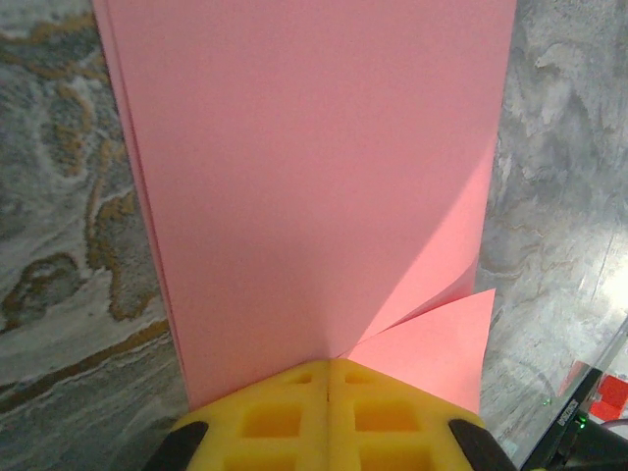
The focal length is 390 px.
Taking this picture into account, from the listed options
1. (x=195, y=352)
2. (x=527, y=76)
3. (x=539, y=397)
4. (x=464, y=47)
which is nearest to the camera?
(x=195, y=352)

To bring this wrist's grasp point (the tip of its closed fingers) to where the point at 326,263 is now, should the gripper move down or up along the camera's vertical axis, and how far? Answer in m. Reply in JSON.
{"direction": "up", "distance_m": 0.029}

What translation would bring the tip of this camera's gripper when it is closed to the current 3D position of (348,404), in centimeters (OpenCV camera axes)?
(0.4, -0.5, -2.5)

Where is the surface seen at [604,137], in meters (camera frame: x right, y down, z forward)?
(0.146, -0.050, 0.194)

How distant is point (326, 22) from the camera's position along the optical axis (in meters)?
0.06

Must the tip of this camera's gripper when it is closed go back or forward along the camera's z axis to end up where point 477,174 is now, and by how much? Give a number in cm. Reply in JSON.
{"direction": "forward", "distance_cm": 2.1}

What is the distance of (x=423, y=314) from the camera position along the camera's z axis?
11.6 cm

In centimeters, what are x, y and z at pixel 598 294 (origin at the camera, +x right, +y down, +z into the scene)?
(23.2, 4.9, 31.6)

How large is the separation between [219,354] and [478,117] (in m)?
0.09

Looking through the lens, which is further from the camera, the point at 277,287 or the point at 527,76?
the point at 527,76

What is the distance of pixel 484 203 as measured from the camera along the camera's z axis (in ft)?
0.40

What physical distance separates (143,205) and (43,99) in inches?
0.66

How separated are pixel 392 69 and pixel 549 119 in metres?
0.09

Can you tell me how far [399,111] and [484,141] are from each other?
41 mm

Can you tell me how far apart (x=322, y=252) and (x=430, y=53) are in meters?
0.05

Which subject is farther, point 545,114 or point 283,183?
point 545,114

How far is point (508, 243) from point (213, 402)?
12.5 centimetres

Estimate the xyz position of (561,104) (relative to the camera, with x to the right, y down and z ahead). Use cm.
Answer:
(9.1, -5.0, 14.3)

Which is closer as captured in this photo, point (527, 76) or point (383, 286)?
point (383, 286)

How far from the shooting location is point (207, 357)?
0.225ft

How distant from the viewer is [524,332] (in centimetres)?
20.3

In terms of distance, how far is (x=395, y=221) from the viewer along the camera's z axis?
93 mm

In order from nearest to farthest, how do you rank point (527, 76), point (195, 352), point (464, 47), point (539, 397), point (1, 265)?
point (1, 265) → point (195, 352) → point (464, 47) → point (527, 76) → point (539, 397)

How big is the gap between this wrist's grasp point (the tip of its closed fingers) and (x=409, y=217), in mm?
45

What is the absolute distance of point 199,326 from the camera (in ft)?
0.22

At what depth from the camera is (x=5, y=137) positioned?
0.137ft

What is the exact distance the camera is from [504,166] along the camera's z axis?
0.415 feet
